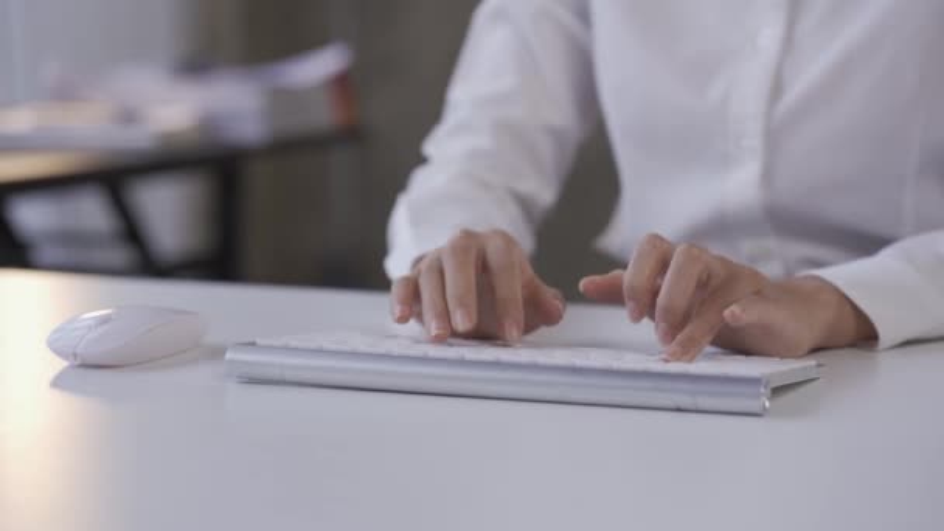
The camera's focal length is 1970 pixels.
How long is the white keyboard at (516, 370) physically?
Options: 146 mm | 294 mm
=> 294 mm
